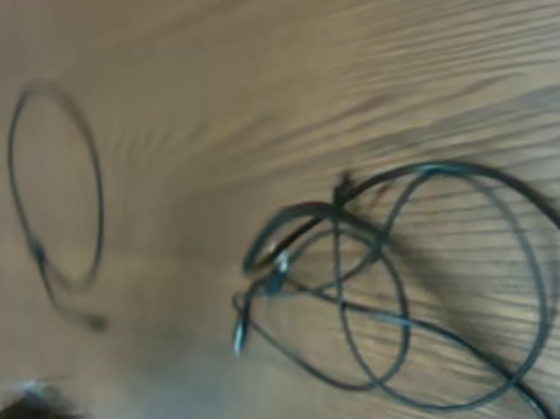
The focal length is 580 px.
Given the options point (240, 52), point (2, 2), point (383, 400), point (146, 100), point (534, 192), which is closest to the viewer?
point (534, 192)

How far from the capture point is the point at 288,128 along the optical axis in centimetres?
41.4

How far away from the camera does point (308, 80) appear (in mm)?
395

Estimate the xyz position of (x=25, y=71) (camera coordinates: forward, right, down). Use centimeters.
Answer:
(73.2, -31.0, -16.9)

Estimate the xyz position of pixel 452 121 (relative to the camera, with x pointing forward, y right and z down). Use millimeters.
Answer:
(320, 98, -50)

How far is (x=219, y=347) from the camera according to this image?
1.703 ft

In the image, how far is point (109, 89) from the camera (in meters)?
0.59

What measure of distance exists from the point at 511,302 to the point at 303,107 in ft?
0.62

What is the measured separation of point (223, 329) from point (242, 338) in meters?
0.03

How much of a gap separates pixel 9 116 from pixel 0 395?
50.1 centimetres

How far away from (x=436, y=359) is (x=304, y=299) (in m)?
0.11

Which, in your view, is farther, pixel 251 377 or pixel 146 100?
pixel 146 100

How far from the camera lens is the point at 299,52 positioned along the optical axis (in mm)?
396

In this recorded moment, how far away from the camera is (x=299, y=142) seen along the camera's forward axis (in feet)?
1.34

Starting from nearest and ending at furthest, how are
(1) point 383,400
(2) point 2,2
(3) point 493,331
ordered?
(3) point 493,331
(1) point 383,400
(2) point 2,2

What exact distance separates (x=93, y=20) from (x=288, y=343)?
381 mm

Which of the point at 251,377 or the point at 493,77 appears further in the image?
the point at 251,377

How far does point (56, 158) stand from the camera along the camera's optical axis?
707mm

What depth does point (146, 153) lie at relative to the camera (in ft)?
1.83

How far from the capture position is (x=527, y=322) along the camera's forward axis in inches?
11.99

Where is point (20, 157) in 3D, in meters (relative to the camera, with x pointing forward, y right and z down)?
(0.784, -0.339, -0.069)

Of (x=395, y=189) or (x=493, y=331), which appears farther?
(x=395, y=189)

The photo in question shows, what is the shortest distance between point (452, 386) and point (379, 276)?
0.268ft
